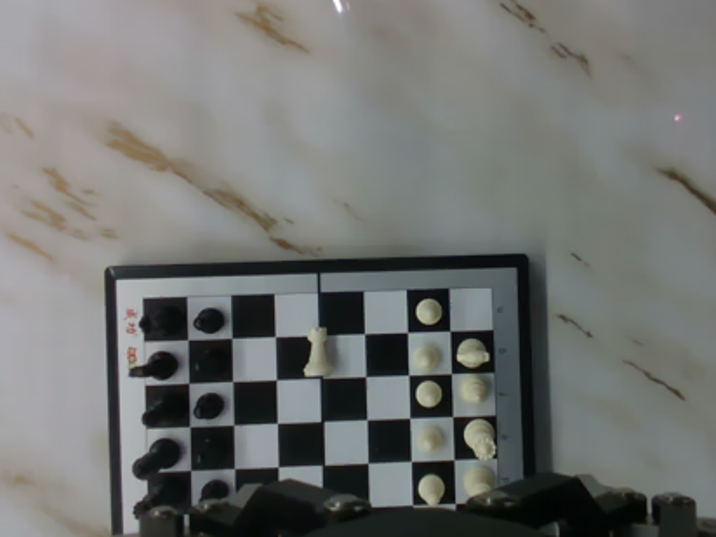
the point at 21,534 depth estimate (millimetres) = 427
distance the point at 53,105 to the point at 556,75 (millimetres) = 264
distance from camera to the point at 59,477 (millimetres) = 426
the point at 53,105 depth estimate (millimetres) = 426
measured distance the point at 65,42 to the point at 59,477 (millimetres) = 225
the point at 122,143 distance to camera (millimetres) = 424
